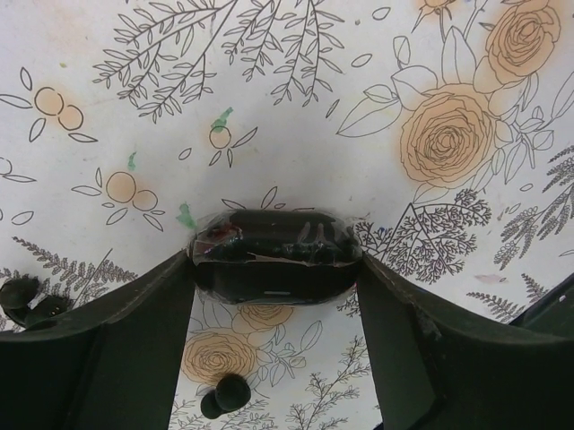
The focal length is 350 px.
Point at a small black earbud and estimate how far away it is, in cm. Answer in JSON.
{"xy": [230, 396], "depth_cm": 17.4}
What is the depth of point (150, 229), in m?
0.143
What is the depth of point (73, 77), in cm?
11.6
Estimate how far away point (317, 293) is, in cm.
13.3
